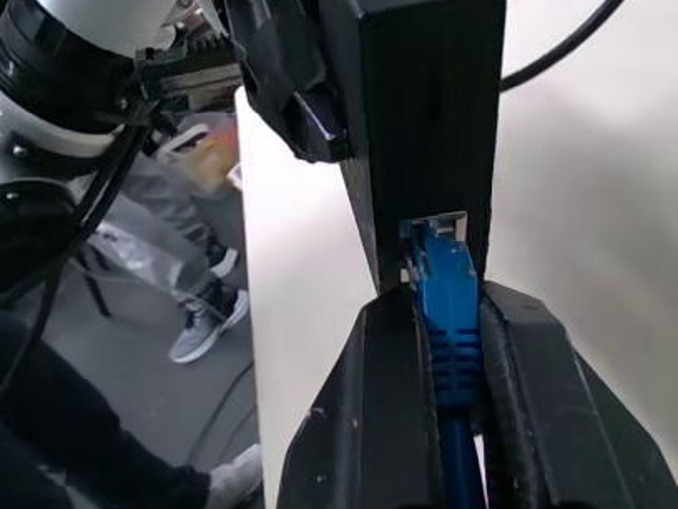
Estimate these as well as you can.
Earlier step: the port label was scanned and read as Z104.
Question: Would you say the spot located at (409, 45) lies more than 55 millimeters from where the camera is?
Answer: yep

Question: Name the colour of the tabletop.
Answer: The tabletop is white.

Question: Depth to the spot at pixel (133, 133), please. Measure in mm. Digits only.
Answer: 279

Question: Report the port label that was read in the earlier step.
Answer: Z104

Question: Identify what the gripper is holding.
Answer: a blue Ethernet cable's plug

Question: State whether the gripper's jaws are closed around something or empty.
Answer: closed around something

